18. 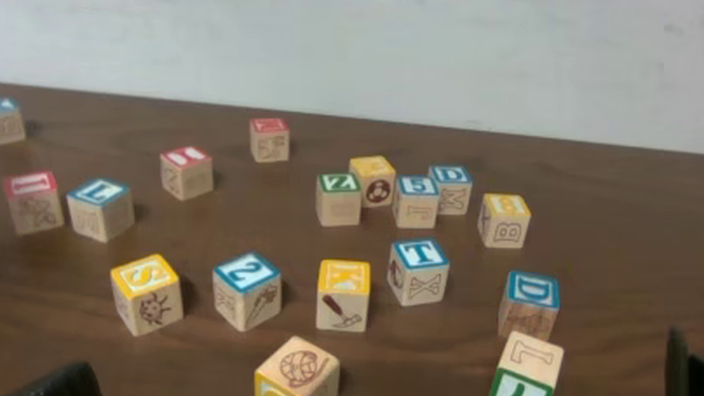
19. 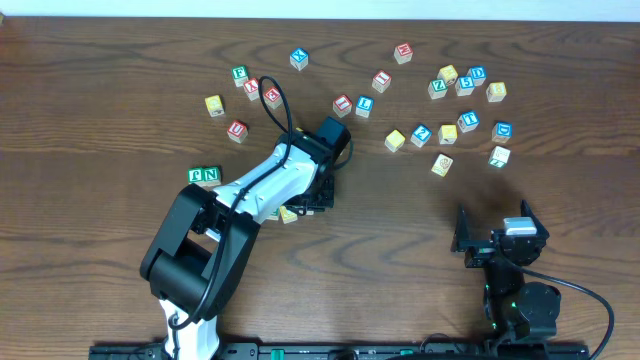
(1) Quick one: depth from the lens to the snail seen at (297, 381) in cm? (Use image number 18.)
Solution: 26.7 cm.
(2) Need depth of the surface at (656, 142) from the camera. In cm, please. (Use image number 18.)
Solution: 60.9 cm.
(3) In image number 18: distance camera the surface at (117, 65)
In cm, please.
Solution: 60.6 cm.
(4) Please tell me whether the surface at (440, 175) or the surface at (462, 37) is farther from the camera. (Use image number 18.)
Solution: The surface at (462, 37).
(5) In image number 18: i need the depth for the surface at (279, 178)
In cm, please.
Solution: 49.2 cm.
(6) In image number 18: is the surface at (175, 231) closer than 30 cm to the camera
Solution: No.
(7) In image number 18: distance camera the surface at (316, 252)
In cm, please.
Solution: 40.6 cm.
